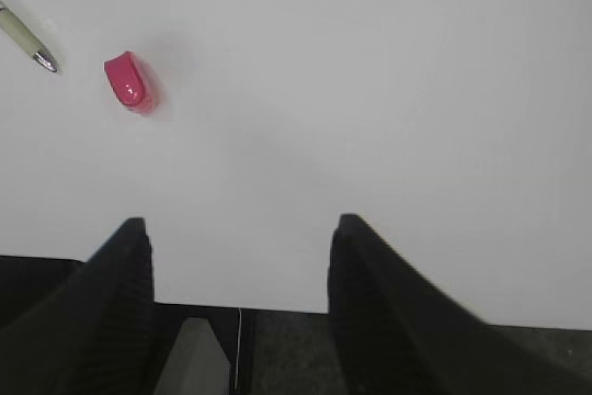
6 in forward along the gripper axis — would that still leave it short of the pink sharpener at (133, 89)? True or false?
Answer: True.
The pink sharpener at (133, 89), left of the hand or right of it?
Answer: Left.
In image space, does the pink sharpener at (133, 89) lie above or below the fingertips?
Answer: Above.
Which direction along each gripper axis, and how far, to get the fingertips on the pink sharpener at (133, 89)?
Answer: Left: 2.4 in, down: 1.8 in and forward: 8.2 in.
